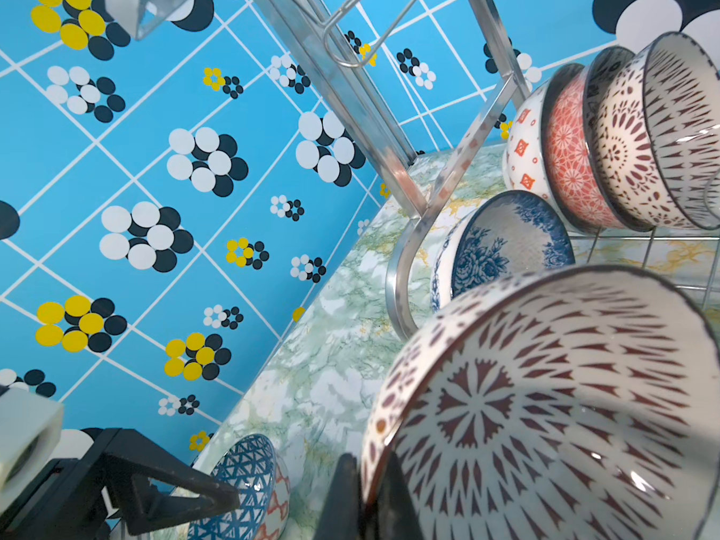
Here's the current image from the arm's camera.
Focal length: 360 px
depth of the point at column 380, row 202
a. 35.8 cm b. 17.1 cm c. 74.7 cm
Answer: c
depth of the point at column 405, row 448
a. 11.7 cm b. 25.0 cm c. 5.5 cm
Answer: a
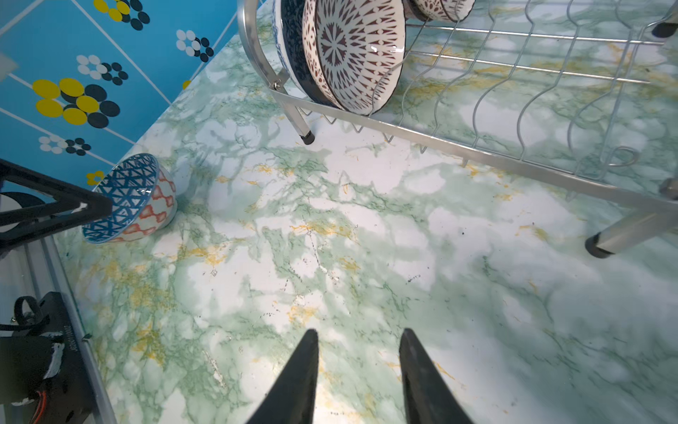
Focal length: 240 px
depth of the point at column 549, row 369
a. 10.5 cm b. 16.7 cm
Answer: b
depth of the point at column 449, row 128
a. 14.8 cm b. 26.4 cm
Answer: b
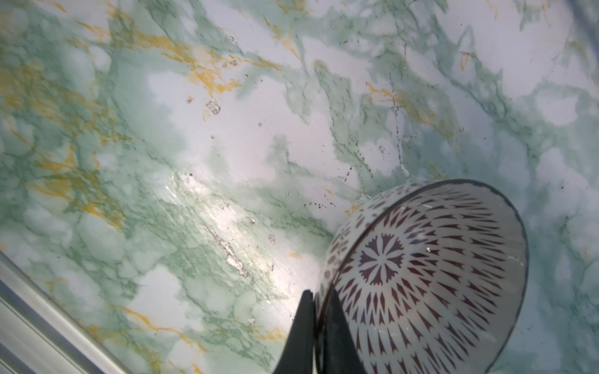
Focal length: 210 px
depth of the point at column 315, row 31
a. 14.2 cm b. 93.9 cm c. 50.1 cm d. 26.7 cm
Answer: a
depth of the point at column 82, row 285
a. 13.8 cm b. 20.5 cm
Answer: a
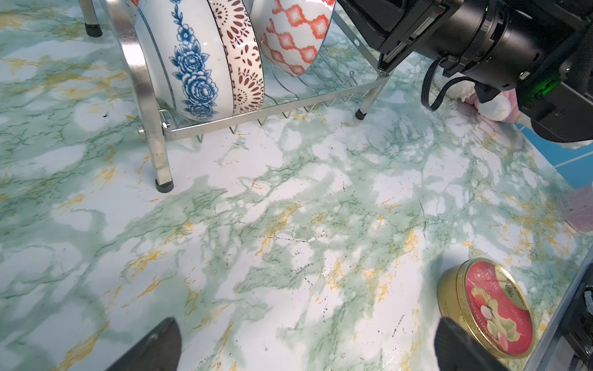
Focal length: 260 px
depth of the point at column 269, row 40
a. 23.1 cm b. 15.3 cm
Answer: a
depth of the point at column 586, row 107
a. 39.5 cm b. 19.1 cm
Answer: b
